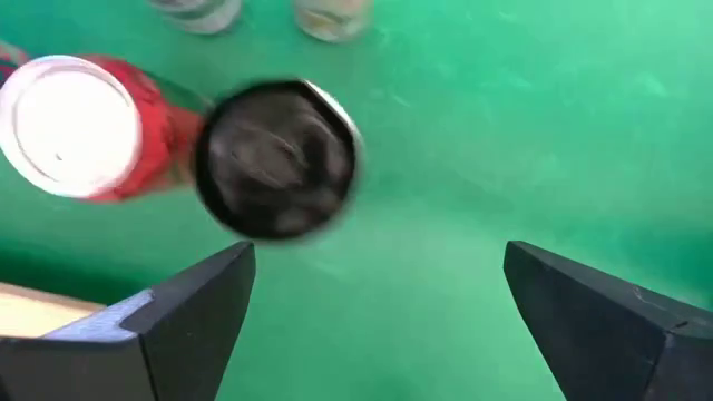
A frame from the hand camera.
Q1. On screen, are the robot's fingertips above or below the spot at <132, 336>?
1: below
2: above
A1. 2

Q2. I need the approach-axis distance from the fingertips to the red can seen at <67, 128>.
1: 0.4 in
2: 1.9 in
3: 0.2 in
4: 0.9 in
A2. 2

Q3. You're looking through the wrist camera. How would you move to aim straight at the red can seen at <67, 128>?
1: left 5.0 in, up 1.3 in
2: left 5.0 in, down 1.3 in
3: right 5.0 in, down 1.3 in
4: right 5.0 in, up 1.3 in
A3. 1

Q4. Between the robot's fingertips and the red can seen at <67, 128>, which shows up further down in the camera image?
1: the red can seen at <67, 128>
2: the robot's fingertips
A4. 2

